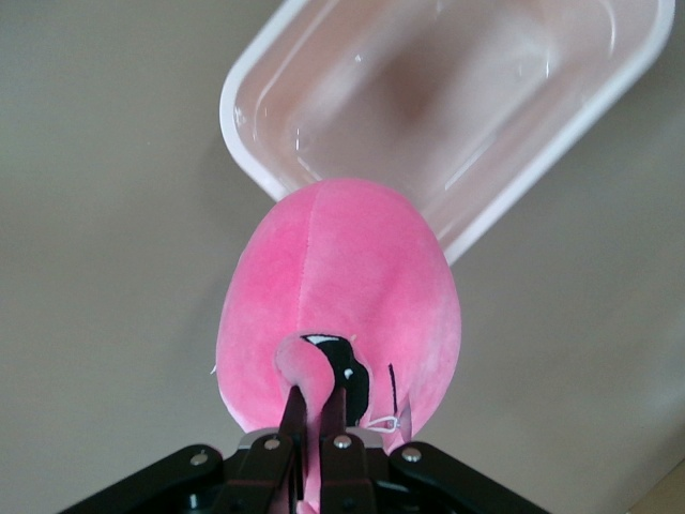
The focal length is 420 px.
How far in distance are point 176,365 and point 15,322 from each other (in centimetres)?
20.8

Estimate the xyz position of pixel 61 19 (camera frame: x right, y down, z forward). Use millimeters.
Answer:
(-321, -270, 465)

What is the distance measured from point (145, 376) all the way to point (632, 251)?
1.974 ft

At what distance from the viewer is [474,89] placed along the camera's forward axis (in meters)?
0.453

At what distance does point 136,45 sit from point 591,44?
0.478m

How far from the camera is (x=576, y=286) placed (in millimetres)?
481

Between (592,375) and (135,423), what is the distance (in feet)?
1.862

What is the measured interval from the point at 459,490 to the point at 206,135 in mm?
466

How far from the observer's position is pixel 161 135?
476 mm

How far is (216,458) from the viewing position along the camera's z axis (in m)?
0.111

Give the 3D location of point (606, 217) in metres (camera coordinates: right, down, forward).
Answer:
(0.299, -0.047, 0.470)

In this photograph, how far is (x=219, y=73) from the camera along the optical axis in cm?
46.5

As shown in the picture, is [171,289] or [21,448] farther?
[21,448]

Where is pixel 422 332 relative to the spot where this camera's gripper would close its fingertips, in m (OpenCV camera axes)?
(0.051, -0.022, 0.050)

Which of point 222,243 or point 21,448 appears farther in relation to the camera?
point 21,448

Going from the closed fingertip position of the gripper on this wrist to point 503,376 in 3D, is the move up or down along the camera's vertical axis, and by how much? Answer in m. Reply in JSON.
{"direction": "down", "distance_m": 0.082}

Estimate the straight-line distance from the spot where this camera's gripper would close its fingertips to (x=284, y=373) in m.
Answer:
0.032

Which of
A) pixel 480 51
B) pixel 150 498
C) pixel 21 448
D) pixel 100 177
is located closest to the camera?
pixel 150 498

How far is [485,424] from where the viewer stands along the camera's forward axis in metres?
0.505

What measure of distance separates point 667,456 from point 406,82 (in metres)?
0.546

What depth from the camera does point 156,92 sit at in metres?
0.471

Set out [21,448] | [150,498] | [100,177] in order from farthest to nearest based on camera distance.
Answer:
[21,448] → [100,177] → [150,498]

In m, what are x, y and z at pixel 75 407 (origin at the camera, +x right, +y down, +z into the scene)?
(-0.342, 0.189, 0.521)

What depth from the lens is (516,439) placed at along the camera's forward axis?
506mm

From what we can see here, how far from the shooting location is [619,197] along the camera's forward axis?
0.467 metres

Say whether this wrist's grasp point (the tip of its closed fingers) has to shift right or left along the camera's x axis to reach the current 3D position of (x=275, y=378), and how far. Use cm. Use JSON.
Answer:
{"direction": "left", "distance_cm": 2.2}
